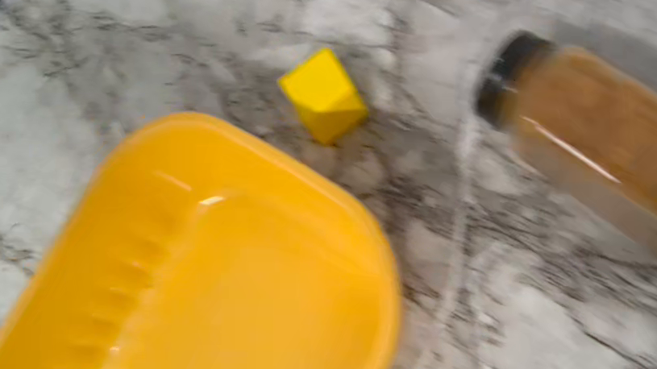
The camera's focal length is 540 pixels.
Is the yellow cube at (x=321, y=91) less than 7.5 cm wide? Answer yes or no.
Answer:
Yes.
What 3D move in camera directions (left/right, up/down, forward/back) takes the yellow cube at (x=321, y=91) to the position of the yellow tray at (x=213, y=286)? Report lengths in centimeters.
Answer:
Left 6.2 cm; down 9.6 cm; forward 2.2 cm.
